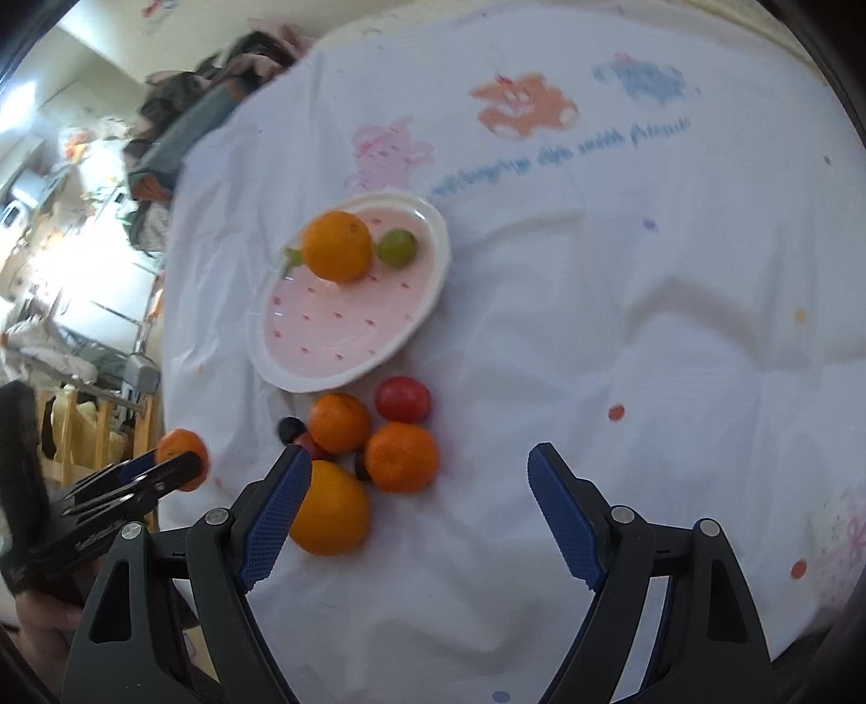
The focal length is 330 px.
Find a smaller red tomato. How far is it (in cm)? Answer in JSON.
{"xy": [401, 399], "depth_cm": 20.1}
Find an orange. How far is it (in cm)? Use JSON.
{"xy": [332, 521], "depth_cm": 17.1}
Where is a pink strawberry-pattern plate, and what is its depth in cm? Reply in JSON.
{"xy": [314, 333], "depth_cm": 28.0}
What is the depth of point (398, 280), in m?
0.265
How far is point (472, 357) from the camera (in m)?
0.206
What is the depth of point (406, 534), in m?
0.181
